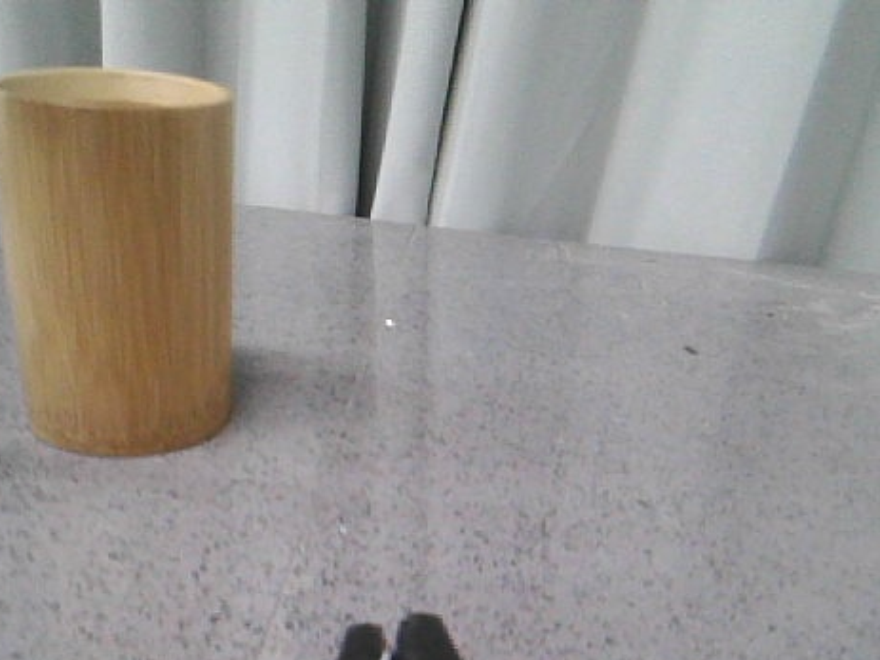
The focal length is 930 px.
Q1. Give your best guess for how wide the bamboo holder located at (111,259) is. I need it in centimeters. Number only.
A1. 7.8

Q2. Report the longest visible dimension of the bamboo holder located at (111,259). I need it in centimeters. Number only.
A2. 14.5

